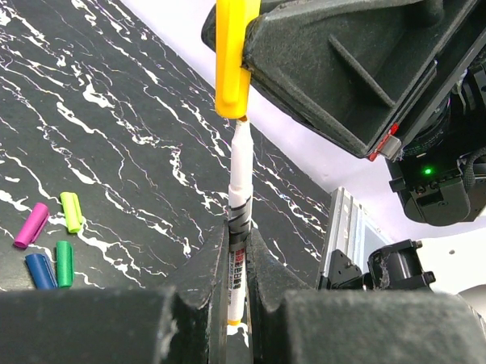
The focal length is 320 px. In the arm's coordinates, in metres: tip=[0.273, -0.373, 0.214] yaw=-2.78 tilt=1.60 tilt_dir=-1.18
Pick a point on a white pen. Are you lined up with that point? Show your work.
White pen: at (242, 147)
Spot straight below the gripper: (98, 342)
Offset right in the picture ~ -0.027 m (as if seen from straight overhead; perspective puts the point's pixel right of the landing spot)
Offset up in the picture ~ 0.005 m
Picture right, in the arm's axes = (cos(yaw), sin(yaw)) = (cos(-2.78), sin(-2.78)) = (-0.935, -0.354)
Picture up, in the arm's axes = (-sin(yaw), cos(yaw)) = (0.354, -0.935)
Move = offset right * picture right + offset up * picture up = -0.027 * (-0.935, -0.354) + 0.005 * (0.354, -0.935) = (0.027, 0.005) m
New position = tip + move = (0.273, -0.373) + (0.027, 0.005) = (0.300, -0.368) m
Distance to move = sqrt(0.027**2 + 0.005**2) = 0.027 m
Lined up (within 0.02 m)? 0.027 >= 0.02, so no
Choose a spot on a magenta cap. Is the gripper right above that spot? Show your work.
Magenta cap: at (35, 222)
Spot straight below the gripper: (98, 342)
Offset right in the picture ~ -0.085 m
Offset up in the picture ~ 0.081 m
Picture right, in the arm's axes = (cos(yaw), sin(yaw)) = (cos(-2.78), sin(-2.78)) = (-0.935, -0.354)
Picture up, in the arm's axes = (-sin(yaw), cos(yaw)) = (0.354, -0.935)
Move = offset right * picture right + offset up * picture up = -0.085 * (-0.935, -0.354) + 0.081 * (0.354, -0.935) = (0.108, -0.046) m
New position = tip + move = (0.273, -0.373) + (0.108, -0.046) = (0.381, -0.419) m
Distance to move = sqrt(0.108**2 + (-0.046)**2) = 0.117 m
Lined up (within 0.02 m)? 0.117 >= 0.02, so no
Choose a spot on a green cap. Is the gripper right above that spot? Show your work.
Green cap: at (64, 249)
Spot straight below the gripper: (98, 342)
Offset right in the picture ~ -0.053 m
Offset up in the picture ~ 0.065 m
Picture right, in the arm's axes = (cos(yaw), sin(yaw)) = (cos(-2.78), sin(-2.78)) = (-0.935, -0.354)
Picture up, in the arm's axes = (-sin(yaw), cos(yaw)) = (0.354, -0.935)
Move = offset right * picture right + offset up * picture up = -0.053 * (-0.935, -0.354) + 0.065 * (0.354, -0.935) = (0.073, -0.042) m
New position = tip + move = (0.273, -0.373) + (0.073, -0.042) = (0.346, -0.415) m
Distance to move = sqrt(0.073**2 + (-0.042)**2) = 0.084 m
Lined up (within 0.02 m)? 0.084 >= 0.02, so no
